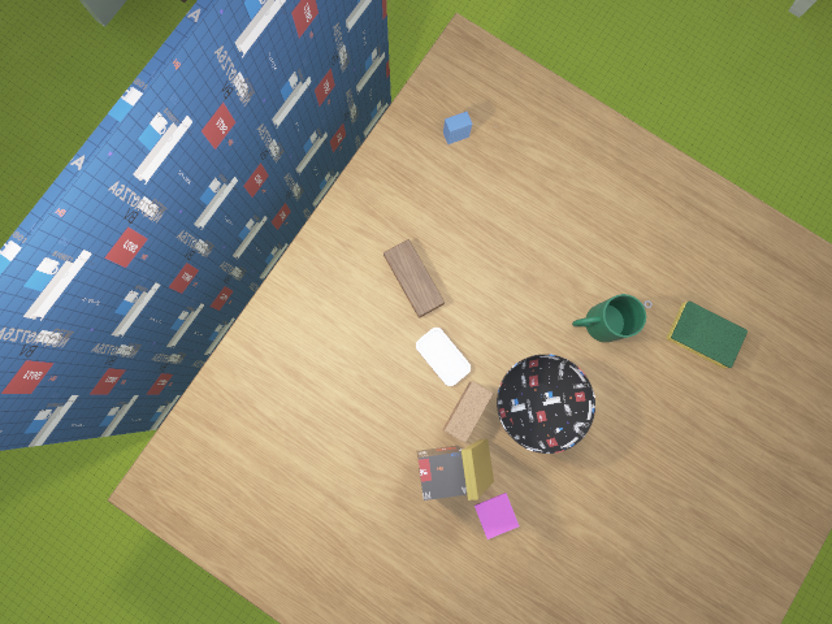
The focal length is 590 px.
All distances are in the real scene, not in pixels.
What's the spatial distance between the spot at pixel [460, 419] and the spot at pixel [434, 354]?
125 millimetres
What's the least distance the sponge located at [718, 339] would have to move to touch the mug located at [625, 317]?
75 millimetres
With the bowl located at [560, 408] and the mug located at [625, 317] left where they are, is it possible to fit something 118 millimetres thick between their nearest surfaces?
No
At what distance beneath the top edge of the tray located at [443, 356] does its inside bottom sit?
8 millimetres
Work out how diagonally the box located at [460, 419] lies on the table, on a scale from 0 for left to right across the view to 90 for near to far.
60 deg
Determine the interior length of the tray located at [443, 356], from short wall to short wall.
90 millimetres
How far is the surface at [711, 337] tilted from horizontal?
0 deg
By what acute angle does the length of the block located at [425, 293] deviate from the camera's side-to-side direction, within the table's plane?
61 deg
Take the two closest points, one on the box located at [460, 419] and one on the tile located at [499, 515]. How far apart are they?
105 millimetres
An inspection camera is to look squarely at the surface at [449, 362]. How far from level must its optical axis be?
90 deg
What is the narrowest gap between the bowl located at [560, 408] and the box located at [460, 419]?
7 millimetres
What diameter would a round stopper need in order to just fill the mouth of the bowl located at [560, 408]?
156 millimetres
